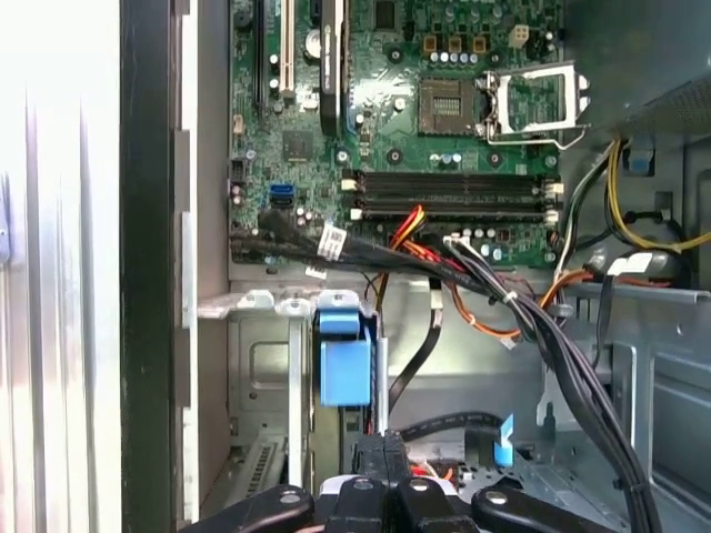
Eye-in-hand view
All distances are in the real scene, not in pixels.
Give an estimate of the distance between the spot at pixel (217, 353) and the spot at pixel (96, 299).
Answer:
11.2cm
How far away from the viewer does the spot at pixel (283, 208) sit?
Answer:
31.7cm
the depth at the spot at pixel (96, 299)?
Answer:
33.1cm
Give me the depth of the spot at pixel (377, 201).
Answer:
31.4cm
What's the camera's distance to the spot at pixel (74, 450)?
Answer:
33.3cm
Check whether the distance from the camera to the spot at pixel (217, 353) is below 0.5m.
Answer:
yes
